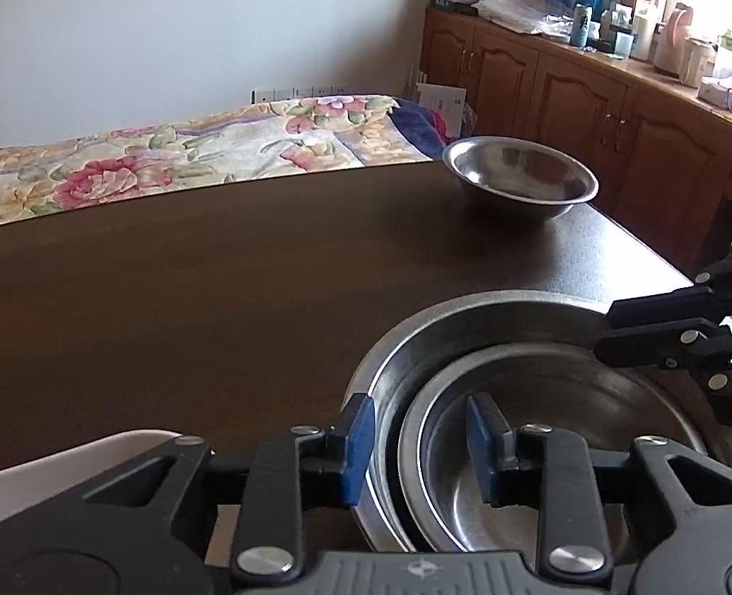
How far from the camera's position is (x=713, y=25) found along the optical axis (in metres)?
1.241

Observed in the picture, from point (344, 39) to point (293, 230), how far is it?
1929 millimetres

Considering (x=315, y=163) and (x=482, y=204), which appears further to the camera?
(x=315, y=163)

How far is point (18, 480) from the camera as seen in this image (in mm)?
170

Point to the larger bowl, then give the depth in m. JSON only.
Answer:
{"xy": [491, 321], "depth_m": 0.216}

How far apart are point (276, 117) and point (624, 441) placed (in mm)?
1280

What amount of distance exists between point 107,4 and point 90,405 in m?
1.912

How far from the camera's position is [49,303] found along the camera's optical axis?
30.5 centimetres

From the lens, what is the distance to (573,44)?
58.72 inches

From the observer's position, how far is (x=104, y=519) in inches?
2.65

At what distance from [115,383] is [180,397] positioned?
4.0 cm

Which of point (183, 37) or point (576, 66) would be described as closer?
point (576, 66)

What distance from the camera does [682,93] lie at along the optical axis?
1.137m

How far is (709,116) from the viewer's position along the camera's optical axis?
3.420ft

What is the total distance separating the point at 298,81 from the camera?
2.063 meters

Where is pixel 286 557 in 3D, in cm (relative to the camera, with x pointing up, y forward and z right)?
(-3.3, 6.2, -1.1)

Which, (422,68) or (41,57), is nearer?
(41,57)

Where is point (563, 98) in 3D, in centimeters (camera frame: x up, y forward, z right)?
(62.7, 150.0, 60.9)
